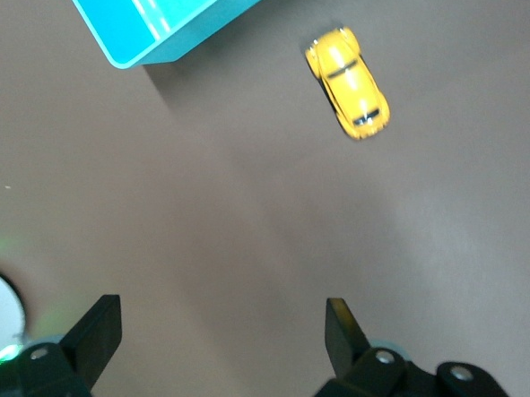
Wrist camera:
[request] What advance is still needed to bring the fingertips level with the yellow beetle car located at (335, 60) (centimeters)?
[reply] 16.5 centimeters
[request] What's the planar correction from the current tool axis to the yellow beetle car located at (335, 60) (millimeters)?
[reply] Right: 92 millimeters / up: 162 millimeters
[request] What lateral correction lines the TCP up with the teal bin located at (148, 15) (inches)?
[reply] Left: 3.7 inches
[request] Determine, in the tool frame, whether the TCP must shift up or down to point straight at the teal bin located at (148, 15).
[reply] Up
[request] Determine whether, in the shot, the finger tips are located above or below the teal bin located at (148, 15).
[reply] Below
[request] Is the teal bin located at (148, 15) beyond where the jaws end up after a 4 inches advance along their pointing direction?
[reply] Yes
